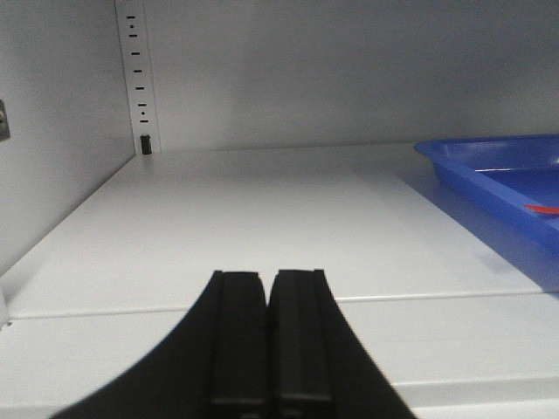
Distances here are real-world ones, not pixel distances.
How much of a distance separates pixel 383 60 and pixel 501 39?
0.482ft

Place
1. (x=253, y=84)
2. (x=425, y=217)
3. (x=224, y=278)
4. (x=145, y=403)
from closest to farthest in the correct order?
(x=145, y=403)
(x=224, y=278)
(x=425, y=217)
(x=253, y=84)

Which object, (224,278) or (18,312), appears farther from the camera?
(18,312)

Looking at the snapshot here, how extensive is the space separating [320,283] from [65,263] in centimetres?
21.6

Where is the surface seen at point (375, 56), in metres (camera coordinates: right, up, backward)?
(0.130, 0.166, -0.536)

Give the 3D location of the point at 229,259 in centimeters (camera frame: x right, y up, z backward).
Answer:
(-2.5, -4.3, -26.6)

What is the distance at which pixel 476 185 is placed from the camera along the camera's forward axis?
11.45 inches

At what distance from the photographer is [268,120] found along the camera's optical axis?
0.554m

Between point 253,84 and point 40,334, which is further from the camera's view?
point 253,84

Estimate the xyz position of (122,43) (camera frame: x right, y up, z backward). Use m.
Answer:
(-0.176, 0.176, -0.519)

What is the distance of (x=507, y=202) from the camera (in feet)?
0.845

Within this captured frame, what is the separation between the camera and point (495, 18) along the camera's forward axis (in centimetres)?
52.9

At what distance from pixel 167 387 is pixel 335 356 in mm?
30

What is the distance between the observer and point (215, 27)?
1.698ft

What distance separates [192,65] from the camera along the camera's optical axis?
1.736 ft

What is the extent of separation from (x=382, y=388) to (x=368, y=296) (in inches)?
6.11

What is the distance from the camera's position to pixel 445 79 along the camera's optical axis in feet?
1.803

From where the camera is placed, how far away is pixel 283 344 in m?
0.080

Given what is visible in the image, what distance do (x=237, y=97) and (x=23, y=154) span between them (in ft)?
0.979

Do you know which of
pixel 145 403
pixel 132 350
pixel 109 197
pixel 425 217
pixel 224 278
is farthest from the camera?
pixel 109 197

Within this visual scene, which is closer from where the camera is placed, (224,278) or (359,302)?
(224,278)

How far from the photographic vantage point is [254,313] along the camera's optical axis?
9.1 cm

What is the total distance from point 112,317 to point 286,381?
6.43 inches
